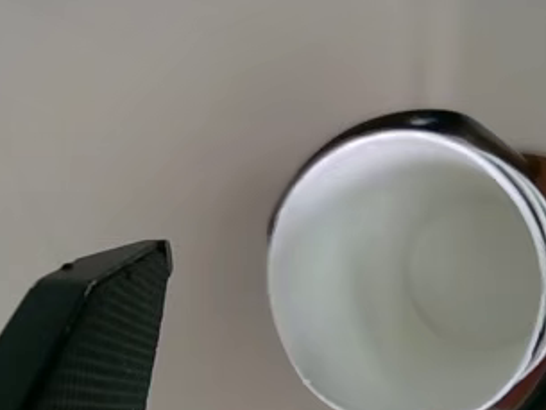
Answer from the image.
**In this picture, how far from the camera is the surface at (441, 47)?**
about 31.1 cm

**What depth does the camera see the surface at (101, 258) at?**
about 9.1 cm

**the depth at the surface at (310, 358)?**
about 20.7 cm

